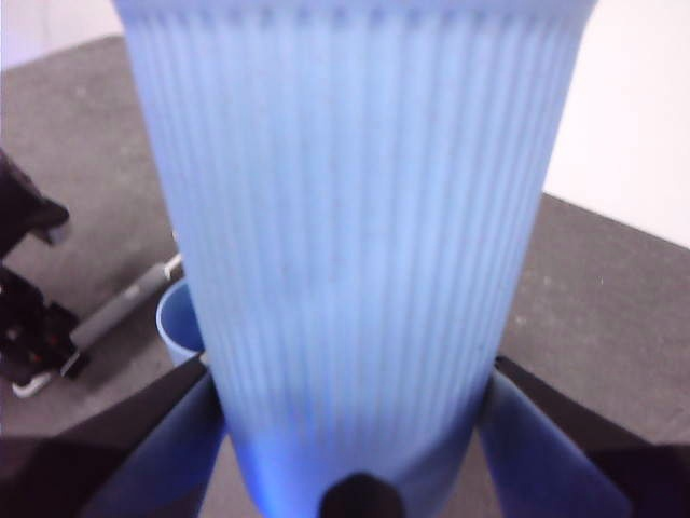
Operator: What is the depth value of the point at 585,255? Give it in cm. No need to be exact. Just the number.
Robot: 64
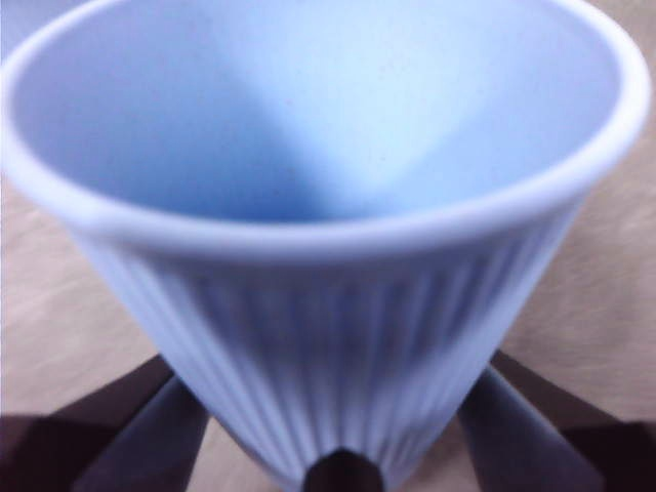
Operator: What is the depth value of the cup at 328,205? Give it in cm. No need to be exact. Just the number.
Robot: 12
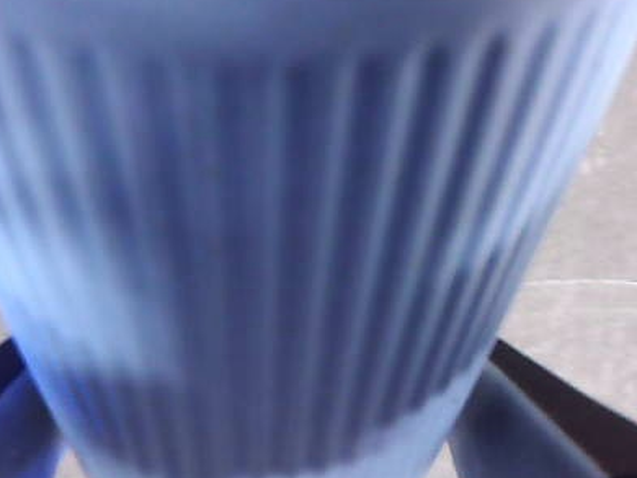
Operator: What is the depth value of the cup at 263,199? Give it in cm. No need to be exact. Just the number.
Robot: 6
